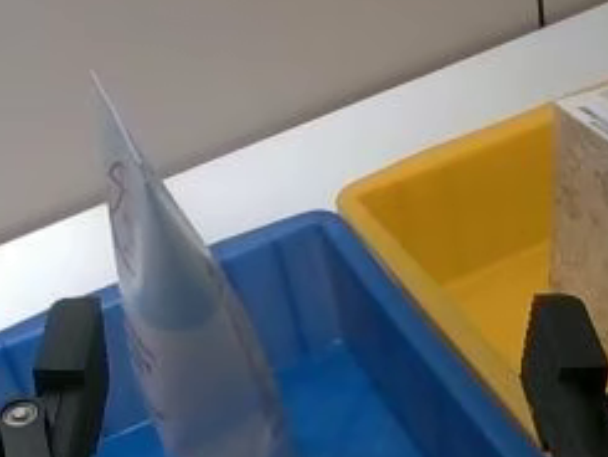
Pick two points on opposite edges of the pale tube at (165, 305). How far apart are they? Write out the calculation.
Actual size ~ 3.4 cm
Edge pixels: (126, 319), (229, 283)
Size in the image = sqrt((229 - 126)**2 + (319 - 283)**2) = 109 px
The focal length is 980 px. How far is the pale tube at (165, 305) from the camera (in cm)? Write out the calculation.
Distance = focal length * actual size / size in the image = 980 * 3.4 / 109 = 30.6 cm
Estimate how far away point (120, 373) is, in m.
0.40
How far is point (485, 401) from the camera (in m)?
0.31
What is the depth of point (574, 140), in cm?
37.4
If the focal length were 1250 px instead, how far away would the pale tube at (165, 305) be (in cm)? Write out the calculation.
Distance = focal length * actual size / size in the image = 1250 * 3.4 / 109 = 39.0 cm
